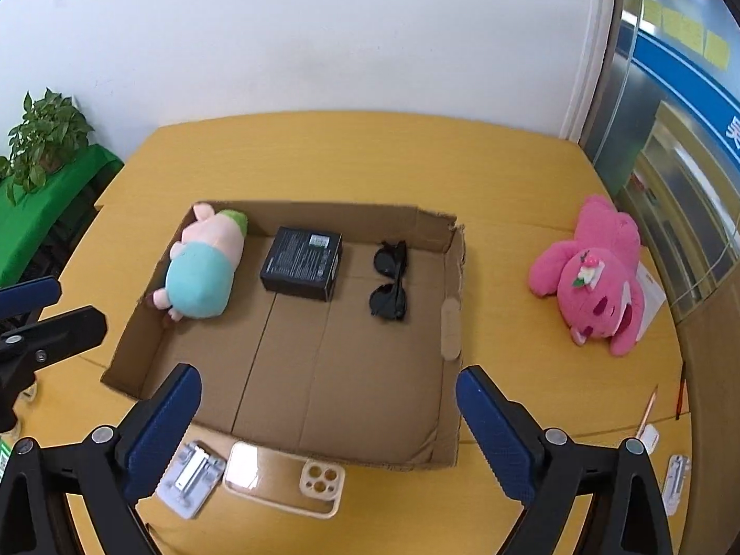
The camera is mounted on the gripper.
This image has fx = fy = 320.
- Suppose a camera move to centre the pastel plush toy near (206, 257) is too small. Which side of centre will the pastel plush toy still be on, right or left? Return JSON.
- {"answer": "left"}
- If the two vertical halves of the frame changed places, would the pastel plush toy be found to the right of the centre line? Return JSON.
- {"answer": "yes"}
